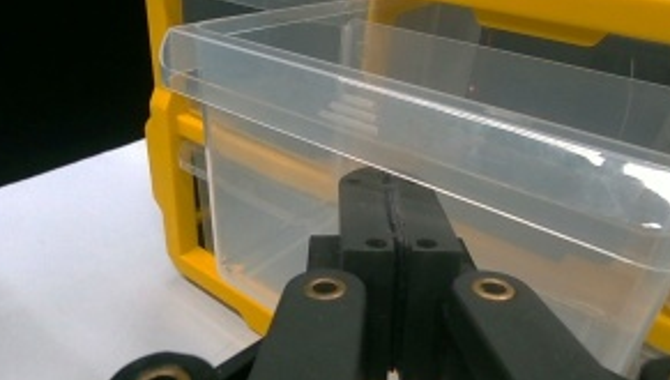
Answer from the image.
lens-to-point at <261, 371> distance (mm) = 58
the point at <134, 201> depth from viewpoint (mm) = 422
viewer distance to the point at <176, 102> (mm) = 282
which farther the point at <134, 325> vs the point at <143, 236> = point at <143, 236>
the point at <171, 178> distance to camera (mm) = 301
